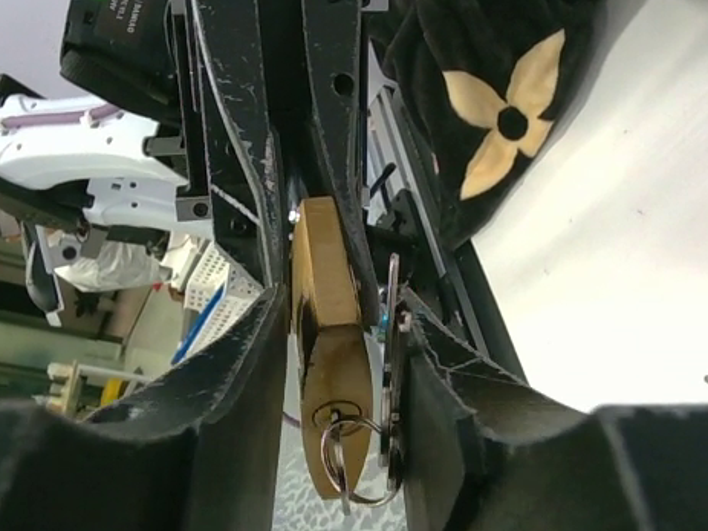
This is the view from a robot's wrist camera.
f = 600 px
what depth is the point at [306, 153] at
19.8 cm
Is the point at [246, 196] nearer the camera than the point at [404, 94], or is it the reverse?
the point at [246, 196]
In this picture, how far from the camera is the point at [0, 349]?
568.2 cm
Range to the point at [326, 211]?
15.6 cm
